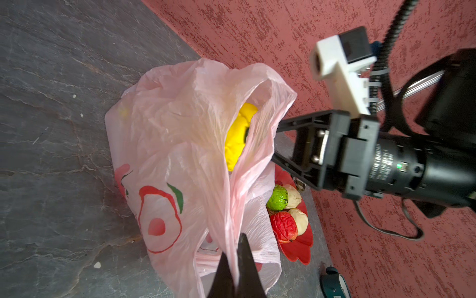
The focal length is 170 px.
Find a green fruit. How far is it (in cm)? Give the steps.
Position in the image: (276, 203)
Opposite edges: (273, 210), (284, 188)
Span in pixels = sqrt((284 - 273)^2 + (210 - 188)^2) = 25 px
Actual span: about 6.3 cm
Distance from the camera = focal length * actual span / span in pixels = 170 * 6.3 / 25 = 42.8 cm
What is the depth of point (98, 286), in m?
0.179
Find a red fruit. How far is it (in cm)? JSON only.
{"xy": [283, 224], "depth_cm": 41.5}
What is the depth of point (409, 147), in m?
0.157
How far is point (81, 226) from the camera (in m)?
0.189
